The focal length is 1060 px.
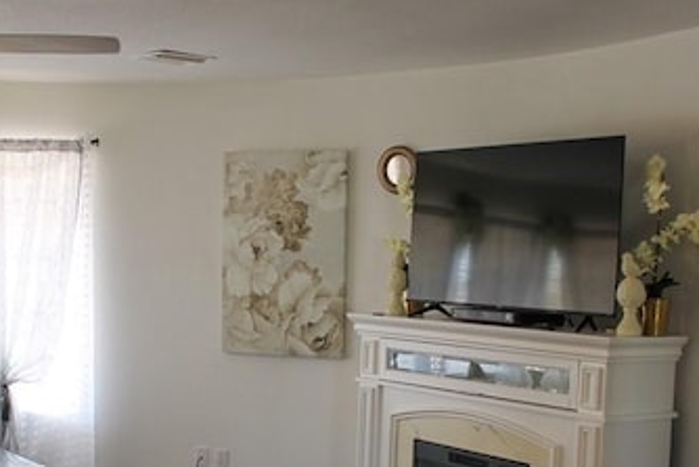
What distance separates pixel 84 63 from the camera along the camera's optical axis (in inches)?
209

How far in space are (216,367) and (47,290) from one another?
1.06 m

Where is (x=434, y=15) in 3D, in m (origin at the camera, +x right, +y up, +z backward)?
(0.32, 0.84, -4.18)

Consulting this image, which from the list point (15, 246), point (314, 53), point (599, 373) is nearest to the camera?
point (599, 373)

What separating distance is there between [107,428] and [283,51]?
2.50 meters

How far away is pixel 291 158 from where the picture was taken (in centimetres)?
575

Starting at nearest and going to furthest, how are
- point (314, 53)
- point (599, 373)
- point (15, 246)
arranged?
point (599, 373)
point (314, 53)
point (15, 246)

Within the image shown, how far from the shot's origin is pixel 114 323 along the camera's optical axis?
6.04 m

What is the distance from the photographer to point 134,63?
5260mm

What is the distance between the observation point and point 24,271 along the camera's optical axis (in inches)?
231

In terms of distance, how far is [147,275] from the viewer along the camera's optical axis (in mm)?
6013

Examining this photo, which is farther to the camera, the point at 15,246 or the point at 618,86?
the point at 15,246

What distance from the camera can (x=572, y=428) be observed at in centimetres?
414

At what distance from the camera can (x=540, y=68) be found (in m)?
4.97

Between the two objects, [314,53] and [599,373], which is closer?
[599,373]

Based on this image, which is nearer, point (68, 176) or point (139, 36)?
point (139, 36)

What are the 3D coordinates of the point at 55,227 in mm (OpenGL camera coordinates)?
(-1672, 37, -5936)

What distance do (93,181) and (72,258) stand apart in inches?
18.1

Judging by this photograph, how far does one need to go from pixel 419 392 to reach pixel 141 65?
7.03 feet

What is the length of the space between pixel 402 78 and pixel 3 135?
7.50ft

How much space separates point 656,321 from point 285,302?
7.12ft

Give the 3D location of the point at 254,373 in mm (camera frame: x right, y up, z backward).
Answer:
(-529, -779, -5833)

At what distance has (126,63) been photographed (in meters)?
5.28
